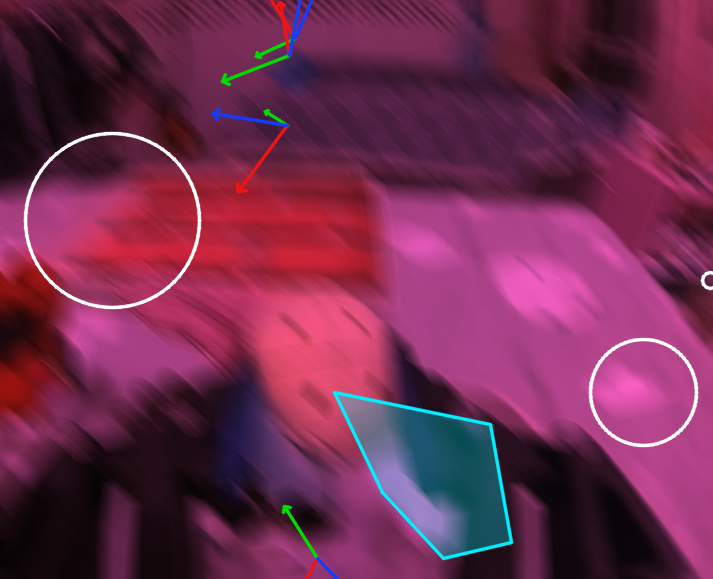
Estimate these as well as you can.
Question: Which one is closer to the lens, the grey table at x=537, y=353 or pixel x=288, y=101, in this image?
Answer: I'd say the grey table at x=537, y=353.

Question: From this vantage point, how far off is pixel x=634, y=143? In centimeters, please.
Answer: Its depth is about 134.7 cm.

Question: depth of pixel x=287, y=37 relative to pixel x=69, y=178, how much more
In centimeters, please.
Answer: Depth difference is 104.0 cm.

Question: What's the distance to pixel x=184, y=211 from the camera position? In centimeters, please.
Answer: Roughly 43.1 cm from the viewpoint.

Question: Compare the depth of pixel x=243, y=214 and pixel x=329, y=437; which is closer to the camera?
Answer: The closer one is pixel x=329, y=437.

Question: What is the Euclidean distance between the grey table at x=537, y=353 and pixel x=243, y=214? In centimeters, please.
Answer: It comes to 34.8 cm.

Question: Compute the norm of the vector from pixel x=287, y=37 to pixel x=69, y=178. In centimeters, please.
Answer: The distance is about 217.8 cm.

